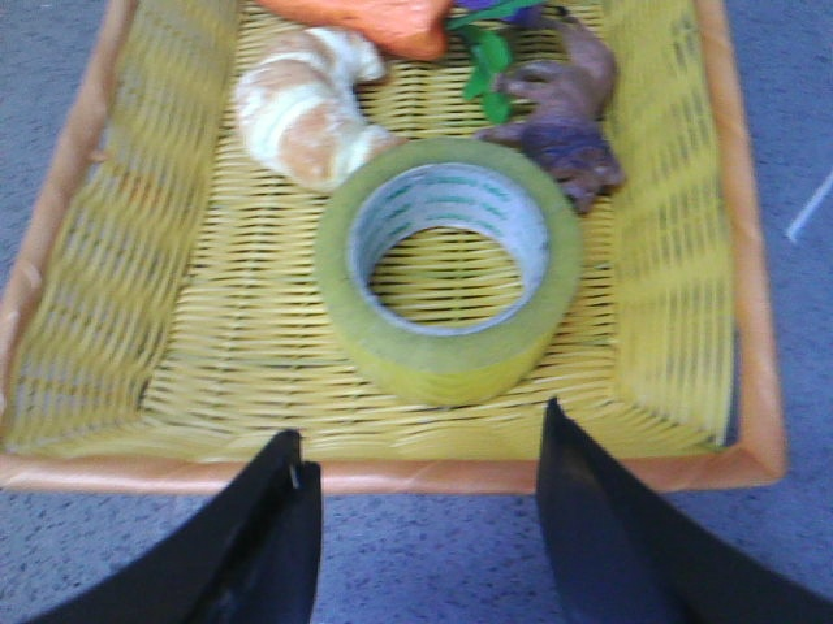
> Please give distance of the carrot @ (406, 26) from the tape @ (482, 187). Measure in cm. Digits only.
12.6
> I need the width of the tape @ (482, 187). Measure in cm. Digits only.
10.8
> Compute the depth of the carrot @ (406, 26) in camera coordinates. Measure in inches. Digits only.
14.1
